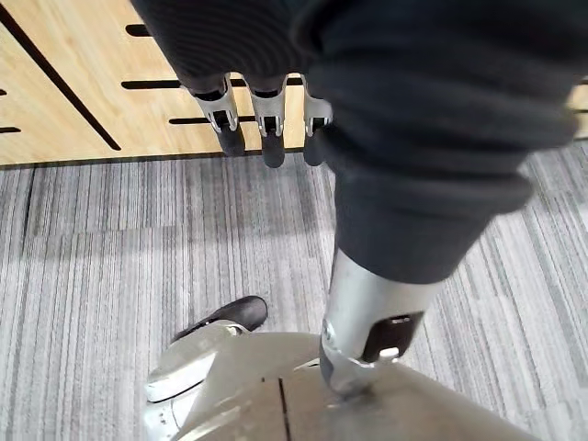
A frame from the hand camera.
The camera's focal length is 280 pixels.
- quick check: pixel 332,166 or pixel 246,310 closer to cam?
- pixel 332,166
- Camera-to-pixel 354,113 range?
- 2.3 in
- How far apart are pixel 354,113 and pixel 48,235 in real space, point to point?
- 33.5 in
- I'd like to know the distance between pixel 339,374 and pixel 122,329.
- 26.9 in
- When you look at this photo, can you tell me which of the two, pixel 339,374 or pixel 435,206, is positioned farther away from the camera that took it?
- pixel 339,374
